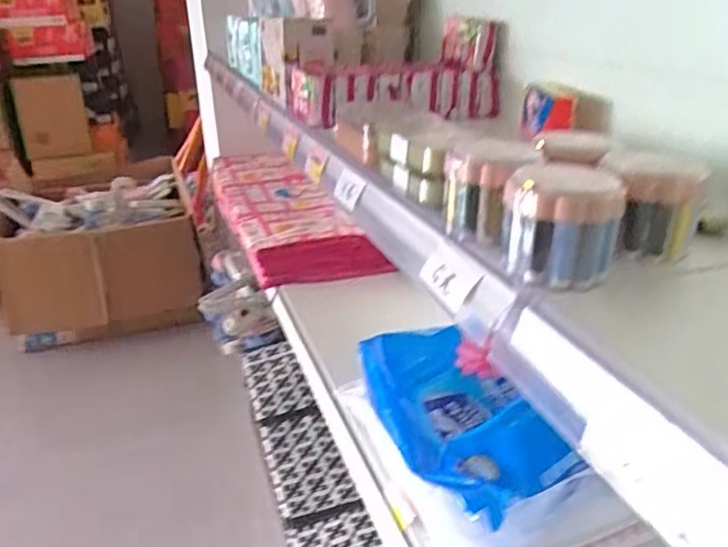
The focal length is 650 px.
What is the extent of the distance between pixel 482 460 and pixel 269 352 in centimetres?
102.7

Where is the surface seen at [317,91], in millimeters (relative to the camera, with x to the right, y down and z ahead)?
(-63, -246, 878)

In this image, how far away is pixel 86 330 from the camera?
2.302m

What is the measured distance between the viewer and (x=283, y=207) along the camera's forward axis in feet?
5.431

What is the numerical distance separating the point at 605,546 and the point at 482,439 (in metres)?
0.166

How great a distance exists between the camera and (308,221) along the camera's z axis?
4.985ft

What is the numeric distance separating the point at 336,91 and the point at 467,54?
0.237 m

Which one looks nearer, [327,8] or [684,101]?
[684,101]

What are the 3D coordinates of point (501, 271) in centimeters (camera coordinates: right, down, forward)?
(9.7, -0.1, 45.3)

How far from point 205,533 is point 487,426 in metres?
1.557

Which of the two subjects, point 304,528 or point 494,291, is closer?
point 494,291

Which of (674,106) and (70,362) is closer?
(674,106)

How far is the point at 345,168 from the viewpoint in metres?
0.731

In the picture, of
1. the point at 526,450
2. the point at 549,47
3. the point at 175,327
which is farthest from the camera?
the point at 175,327

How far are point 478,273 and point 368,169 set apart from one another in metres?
0.264

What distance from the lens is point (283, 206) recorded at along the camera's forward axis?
166.2 centimetres

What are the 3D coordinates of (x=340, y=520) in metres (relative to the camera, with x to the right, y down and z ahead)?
(-0.041, 0.442, 1.158)

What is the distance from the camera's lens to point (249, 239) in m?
1.567

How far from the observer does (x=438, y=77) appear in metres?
0.933

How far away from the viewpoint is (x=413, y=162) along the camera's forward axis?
575 mm

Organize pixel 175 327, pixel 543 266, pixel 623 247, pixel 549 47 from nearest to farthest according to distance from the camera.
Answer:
pixel 543 266 → pixel 623 247 → pixel 549 47 → pixel 175 327

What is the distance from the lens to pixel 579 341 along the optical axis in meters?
0.398

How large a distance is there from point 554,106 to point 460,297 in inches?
15.29
